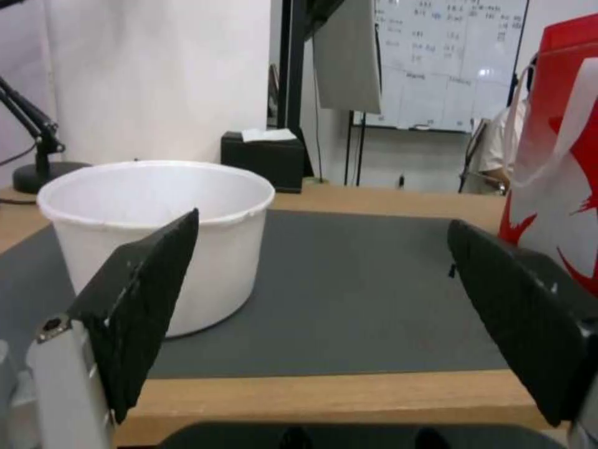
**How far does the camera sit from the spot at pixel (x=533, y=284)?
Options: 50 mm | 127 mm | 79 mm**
79 mm

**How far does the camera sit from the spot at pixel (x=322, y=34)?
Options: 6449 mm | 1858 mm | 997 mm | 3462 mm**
1858 mm

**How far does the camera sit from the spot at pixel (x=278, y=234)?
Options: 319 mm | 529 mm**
529 mm

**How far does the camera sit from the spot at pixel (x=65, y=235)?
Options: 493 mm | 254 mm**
254 mm

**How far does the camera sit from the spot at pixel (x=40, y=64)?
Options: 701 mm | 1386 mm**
701 mm

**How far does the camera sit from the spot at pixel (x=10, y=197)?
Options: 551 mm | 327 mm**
551 mm

